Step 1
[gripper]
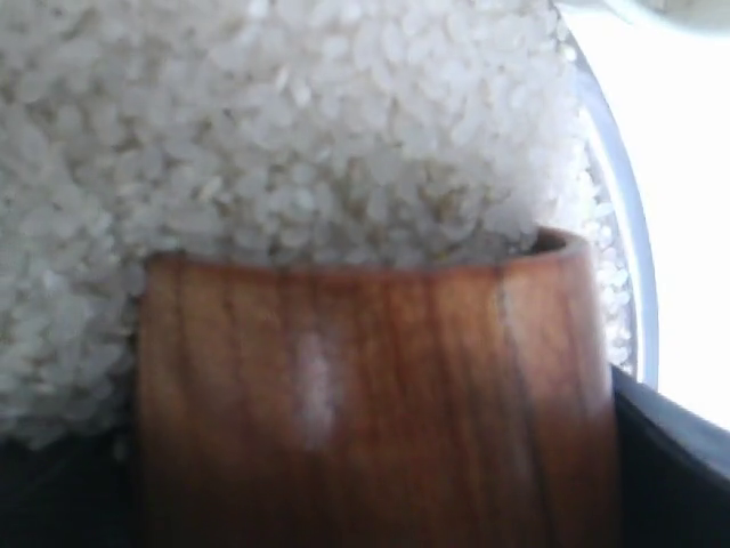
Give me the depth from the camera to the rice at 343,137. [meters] 0.082
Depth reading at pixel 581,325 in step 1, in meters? 0.078
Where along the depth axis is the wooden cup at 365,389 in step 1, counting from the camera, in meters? 0.066
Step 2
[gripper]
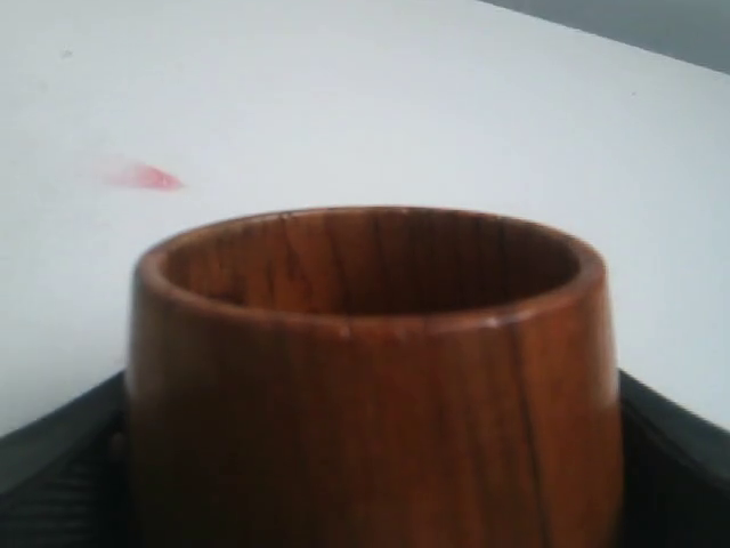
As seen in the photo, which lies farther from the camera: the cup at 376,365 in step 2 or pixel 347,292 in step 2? pixel 347,292 in step 2
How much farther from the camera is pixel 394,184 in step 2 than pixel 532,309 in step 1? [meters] 0.175
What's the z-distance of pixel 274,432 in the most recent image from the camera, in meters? 0.066
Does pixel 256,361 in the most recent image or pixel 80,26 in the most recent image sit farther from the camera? pixel 80,26 in the most recent image
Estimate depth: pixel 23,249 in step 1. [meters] 0.070
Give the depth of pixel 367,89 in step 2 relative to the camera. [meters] 0.304
